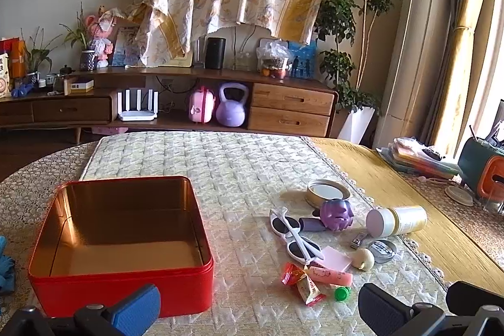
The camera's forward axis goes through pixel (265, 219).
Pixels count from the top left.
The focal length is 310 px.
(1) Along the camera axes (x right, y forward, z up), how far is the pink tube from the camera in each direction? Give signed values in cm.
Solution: (7.2, 35.0, -7.3)
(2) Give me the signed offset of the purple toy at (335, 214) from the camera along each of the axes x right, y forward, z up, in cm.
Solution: (10.8, 43.3, -0.2)
